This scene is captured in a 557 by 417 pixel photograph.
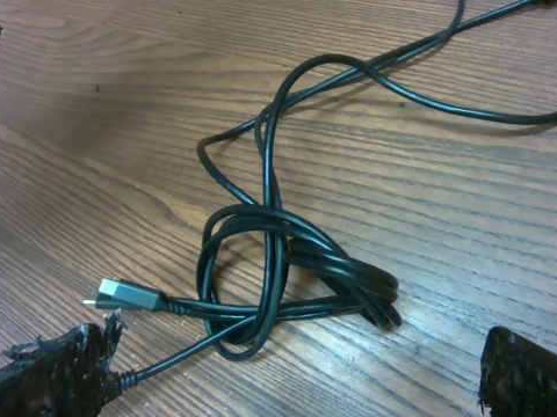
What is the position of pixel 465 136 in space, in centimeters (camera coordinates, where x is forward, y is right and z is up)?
(21.4, 11.0, 4.2)

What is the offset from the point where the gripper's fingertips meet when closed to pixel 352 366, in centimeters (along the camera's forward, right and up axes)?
(8.9, 3.1, -4.4)

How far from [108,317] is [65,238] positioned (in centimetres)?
7.5

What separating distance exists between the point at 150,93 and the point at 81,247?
0.426ft

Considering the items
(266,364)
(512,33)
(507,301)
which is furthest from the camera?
(512,33)

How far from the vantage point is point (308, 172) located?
235 mm

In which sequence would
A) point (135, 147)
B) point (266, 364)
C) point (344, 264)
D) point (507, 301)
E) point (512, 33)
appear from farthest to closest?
point (135, 147) > point (512, 33) > point (266, 364) > point (507, 301) > point (344, 264)

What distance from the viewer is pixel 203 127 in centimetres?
27.5

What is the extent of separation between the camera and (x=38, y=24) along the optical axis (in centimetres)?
39.7

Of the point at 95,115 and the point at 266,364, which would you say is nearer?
the point at 266,364

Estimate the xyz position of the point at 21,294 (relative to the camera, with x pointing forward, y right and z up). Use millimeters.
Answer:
(262, -172, -58)

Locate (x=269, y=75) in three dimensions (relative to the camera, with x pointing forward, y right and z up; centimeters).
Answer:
(27.6, -0.6, 9.7)

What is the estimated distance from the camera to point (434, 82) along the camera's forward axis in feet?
0.766

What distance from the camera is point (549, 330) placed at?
0.539 feet

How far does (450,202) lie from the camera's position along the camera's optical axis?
20.1 cm

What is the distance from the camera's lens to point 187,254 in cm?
23.7

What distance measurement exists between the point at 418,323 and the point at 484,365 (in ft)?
0.301

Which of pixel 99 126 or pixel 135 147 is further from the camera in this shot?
pixel 99 126

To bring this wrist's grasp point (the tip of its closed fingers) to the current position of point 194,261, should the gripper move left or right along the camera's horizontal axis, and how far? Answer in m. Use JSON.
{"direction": "left", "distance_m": 0.056}

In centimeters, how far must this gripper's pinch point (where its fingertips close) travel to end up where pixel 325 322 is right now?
10.6

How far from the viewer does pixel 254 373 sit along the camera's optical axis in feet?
0.645

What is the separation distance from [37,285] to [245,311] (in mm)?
156

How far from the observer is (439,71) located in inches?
9.30

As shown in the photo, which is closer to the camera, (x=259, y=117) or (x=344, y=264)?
(x=344, y=264)

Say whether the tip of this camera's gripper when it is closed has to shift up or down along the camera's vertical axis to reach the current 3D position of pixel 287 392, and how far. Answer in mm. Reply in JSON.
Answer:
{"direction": "down", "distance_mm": 58}

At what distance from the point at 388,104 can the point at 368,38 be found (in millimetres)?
61

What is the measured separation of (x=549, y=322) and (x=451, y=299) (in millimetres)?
43
